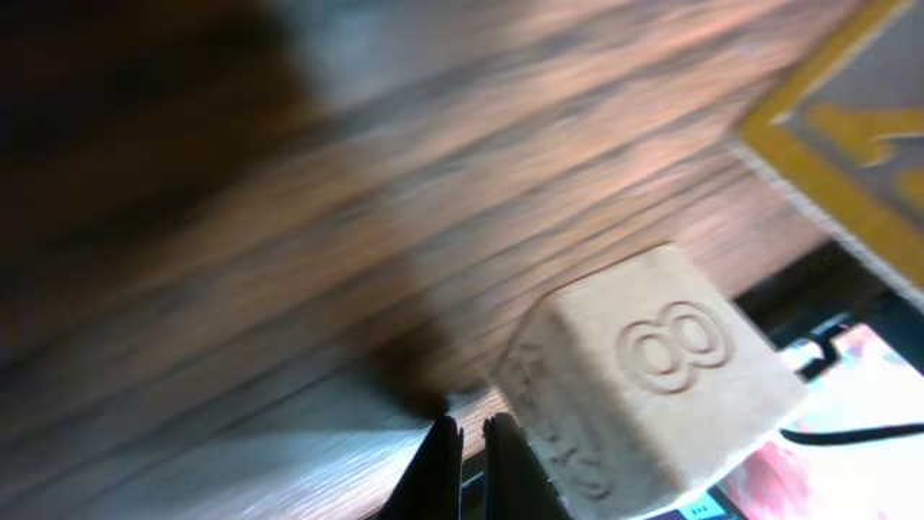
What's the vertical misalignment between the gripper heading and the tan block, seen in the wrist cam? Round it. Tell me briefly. Shift 0.03 m up to line up.
